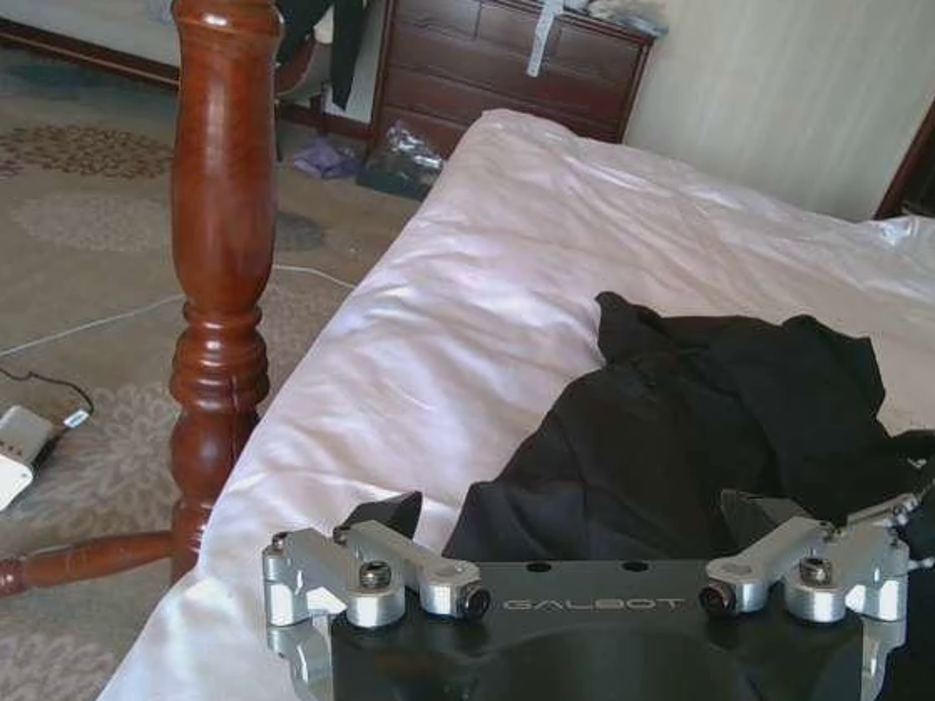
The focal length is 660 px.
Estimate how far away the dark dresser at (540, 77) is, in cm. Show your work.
Physical size ≈ 113.4 cm
Edge pixels: (382, 54), (635, 91)
Size in pixels = sqrt((635 - 382)^2 + (91 - 54)^2) = 256 px
Depth = focal length * physical size / size in pixels = 660 * 113.4 / 256 = 292.4 cm
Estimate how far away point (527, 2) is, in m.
2.789
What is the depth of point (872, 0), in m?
3.192
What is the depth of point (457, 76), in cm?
293.1
